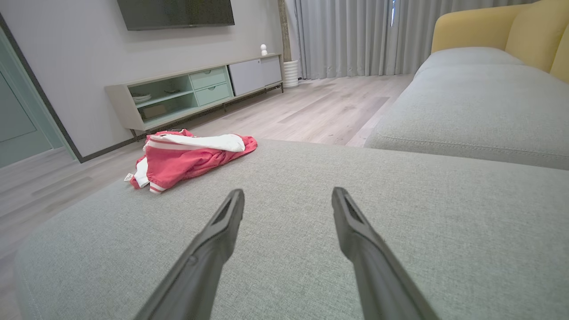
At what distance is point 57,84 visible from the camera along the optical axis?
149.8 cm

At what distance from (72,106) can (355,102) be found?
235.3cm

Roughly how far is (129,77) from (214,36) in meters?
1.088

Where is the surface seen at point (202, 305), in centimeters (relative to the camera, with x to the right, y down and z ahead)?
(-2.4, 3.6, 6.2)

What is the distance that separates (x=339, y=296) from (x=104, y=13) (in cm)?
247.1

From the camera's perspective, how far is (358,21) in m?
3.082

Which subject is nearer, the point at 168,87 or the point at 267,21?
the point at 168,87

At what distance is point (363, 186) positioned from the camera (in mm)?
284

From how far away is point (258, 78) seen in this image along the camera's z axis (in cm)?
262.0

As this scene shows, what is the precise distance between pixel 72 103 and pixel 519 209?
2.384 metres

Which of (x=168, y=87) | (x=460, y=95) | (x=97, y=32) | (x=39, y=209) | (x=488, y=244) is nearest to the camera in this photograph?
(x=488, y=244)

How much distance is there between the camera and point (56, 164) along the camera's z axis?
71.48 inches

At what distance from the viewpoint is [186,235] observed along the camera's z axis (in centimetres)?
26.3

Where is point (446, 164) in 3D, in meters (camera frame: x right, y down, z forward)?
(0.238, -0.020, 0.318)

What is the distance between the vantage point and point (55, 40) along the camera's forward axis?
143.2 centimetres

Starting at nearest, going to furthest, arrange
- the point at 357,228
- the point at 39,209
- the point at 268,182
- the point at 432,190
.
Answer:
1. the point at 357,228
2. the point at 432,190
3. the point at 268,182
4. the point at 39,209

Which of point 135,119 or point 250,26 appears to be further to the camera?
point 250,26

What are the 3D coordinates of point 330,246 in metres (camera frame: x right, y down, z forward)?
(0.044, 0.066, 0.211)

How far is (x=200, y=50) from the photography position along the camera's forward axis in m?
2.337

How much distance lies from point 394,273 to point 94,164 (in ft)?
7.242

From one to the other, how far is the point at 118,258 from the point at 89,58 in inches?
84.26

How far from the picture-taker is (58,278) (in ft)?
0.831

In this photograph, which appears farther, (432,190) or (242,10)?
(242,10)
